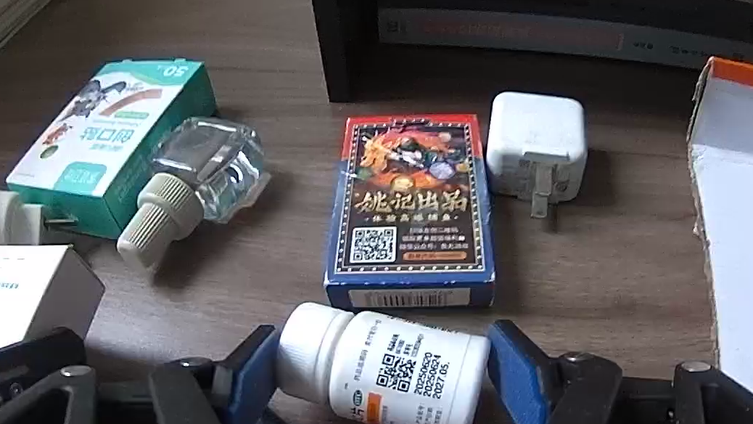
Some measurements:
Of the white plug adapter and the card deck, the narrower object in reality is the white plug adapter.
To sit at the horizontal centre of the frame, the green carton near (118,133) should move right.
the green carton near (118,133) is the destination; in depth from the camera, the white pill bottle goes farther
